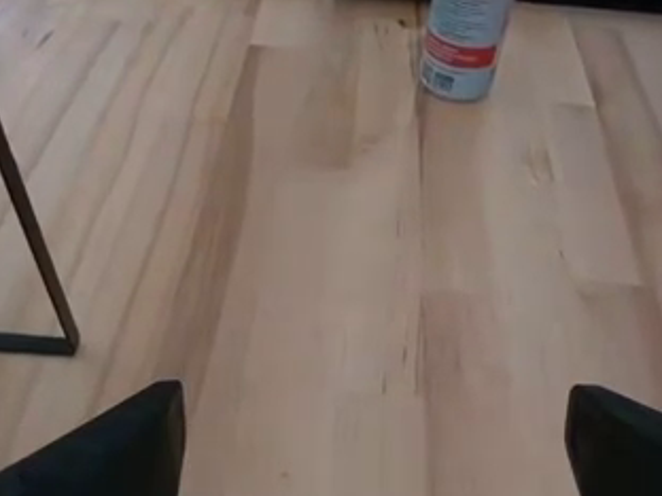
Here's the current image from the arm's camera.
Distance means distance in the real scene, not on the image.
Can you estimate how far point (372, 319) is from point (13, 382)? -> About 0.189 m
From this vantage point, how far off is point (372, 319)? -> About 0.381 m
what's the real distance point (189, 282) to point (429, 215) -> About 0.158 m
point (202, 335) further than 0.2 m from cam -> Yes
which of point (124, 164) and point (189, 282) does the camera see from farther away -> Point (124, 164)
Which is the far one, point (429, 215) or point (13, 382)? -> Point (429, 215)
